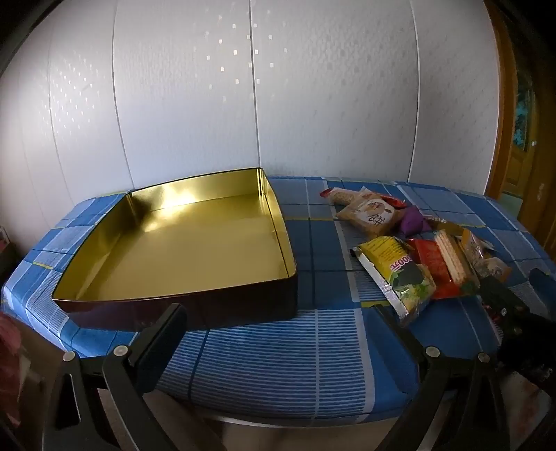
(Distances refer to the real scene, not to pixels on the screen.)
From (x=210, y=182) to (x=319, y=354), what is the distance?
32.6cm

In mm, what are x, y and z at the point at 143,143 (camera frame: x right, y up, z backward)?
(-345, 260, -441)

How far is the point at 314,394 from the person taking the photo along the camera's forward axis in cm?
12.5

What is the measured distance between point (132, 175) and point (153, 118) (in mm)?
183

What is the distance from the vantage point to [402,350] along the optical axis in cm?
6.4

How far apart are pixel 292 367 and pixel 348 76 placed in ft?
1.711

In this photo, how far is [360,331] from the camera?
0.167m

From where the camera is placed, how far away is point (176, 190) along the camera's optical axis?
1.179 ft

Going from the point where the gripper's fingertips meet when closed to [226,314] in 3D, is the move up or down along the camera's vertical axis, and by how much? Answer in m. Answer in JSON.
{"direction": "down", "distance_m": 0.024}

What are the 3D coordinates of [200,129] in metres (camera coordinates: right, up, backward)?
(-0.175, 0.264, -0.432)

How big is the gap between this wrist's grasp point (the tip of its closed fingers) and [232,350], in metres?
0.069

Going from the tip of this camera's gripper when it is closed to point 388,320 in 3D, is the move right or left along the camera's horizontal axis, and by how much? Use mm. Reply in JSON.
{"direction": "right", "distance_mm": 52}

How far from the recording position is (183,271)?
0.235m

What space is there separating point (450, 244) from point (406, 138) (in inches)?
13.94

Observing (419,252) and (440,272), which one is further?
(419,252)

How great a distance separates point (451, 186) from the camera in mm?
471

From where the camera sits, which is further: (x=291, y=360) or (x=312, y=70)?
(x=312, y=70)

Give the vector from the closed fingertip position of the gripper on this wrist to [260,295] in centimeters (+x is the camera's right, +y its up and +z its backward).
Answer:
(-1.0, -0.4, -2.4)

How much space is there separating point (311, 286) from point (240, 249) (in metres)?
0.101

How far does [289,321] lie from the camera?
0.182 m

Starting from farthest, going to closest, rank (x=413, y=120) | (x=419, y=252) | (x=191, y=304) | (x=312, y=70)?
1. (x=413, y=120)
2. (x=312, y=70)
3. (x=419, y=252)
4. (x=191, y=304)

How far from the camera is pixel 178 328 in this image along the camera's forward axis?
0.092 m

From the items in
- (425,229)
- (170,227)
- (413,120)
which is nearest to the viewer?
(425,229)

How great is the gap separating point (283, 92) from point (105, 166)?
1.803 ft

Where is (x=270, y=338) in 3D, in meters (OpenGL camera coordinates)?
(-0.004, -0.081, -0.168)

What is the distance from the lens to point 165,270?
0.237 meters

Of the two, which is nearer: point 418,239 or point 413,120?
point 418,239
